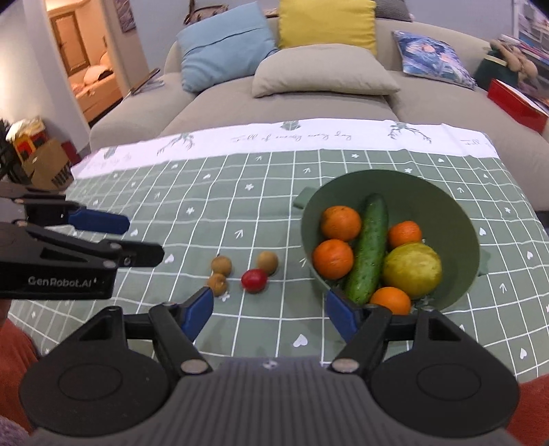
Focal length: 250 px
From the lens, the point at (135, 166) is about 577 millimeters away.
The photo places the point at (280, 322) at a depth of 272 millimeters.
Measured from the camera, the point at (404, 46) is 770 millimeters away.
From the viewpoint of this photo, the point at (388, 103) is 680 millimeters away.
